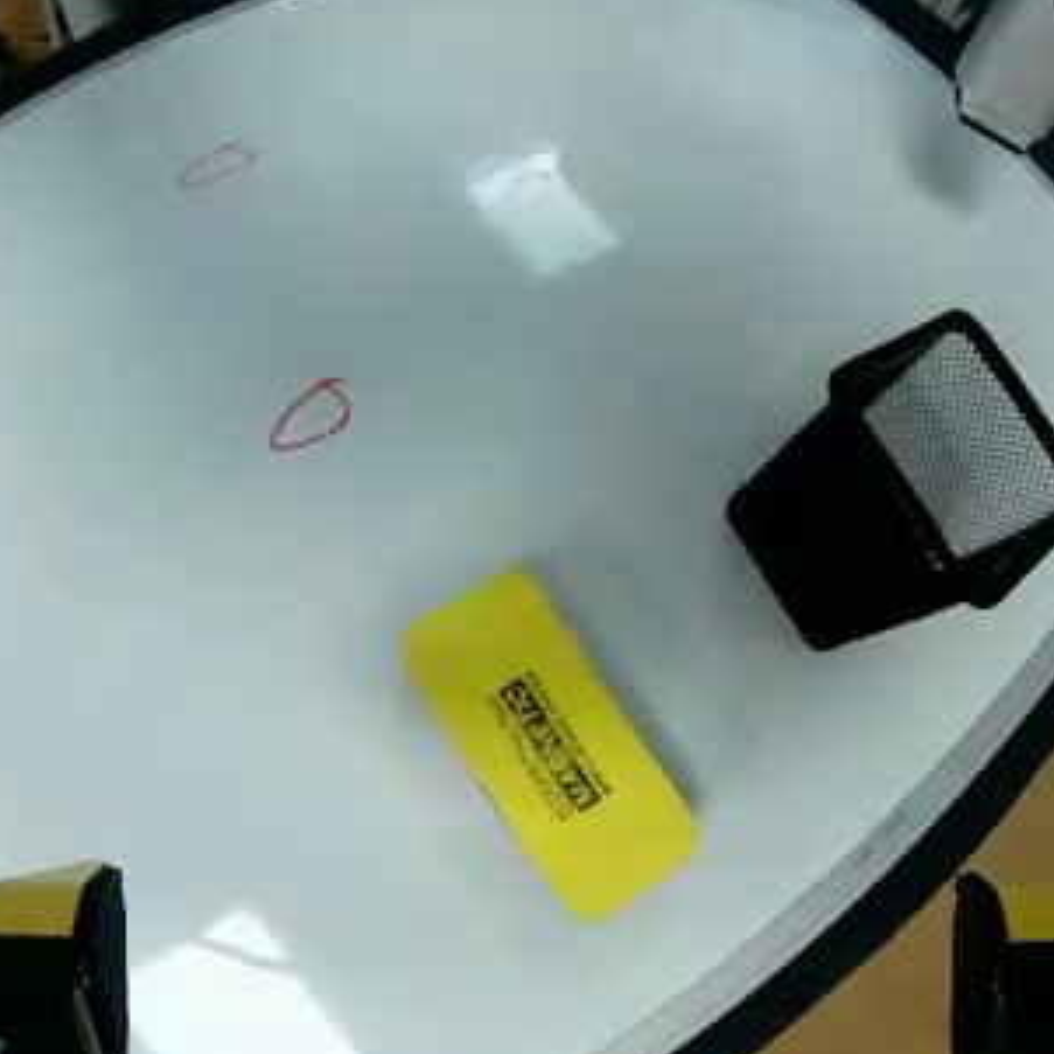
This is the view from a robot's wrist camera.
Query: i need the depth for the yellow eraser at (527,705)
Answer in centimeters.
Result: 22.3 cm
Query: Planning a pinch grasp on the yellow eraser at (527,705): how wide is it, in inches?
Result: 1.9 in
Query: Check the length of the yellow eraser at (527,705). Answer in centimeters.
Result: 10.8 cm
